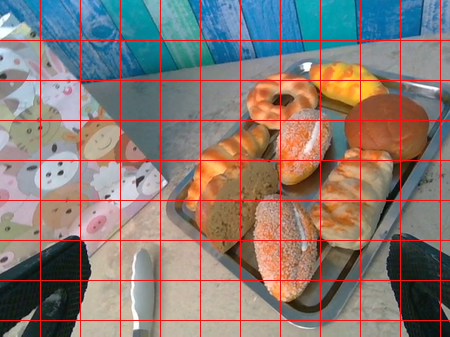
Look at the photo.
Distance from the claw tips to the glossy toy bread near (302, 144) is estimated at 28.4 cm.
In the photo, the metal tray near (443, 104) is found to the right of the gripper.
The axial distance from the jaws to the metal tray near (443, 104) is 30.5 cm.
